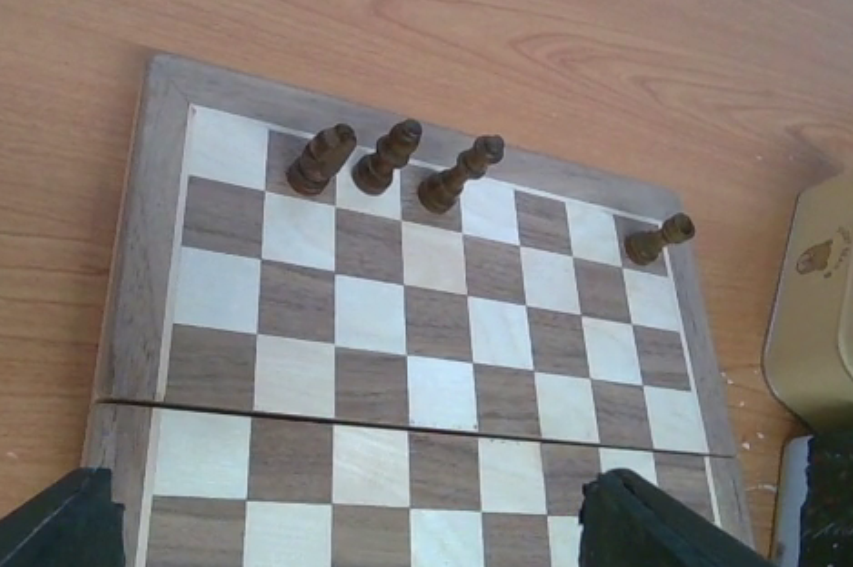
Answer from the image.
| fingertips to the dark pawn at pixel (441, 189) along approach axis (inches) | 8.6 |
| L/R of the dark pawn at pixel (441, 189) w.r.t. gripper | right |
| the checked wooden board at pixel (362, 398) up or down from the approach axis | down |
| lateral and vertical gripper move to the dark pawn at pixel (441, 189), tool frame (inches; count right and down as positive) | [1.5, 1.2] |
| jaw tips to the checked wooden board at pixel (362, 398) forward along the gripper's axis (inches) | 5.8 |
